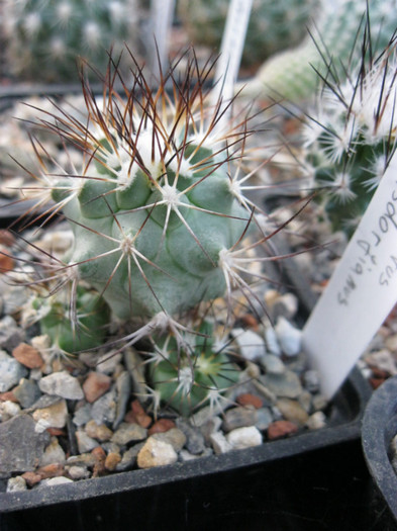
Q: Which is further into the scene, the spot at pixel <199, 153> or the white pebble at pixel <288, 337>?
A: the white pebble at pixel <288, 337>
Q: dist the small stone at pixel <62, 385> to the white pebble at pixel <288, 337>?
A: 6.2 centimeters
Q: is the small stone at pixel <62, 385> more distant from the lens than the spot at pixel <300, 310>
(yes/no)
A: no
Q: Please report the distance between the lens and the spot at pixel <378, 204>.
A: 18.5 centimeters
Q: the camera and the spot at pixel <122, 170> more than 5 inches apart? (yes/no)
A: yes
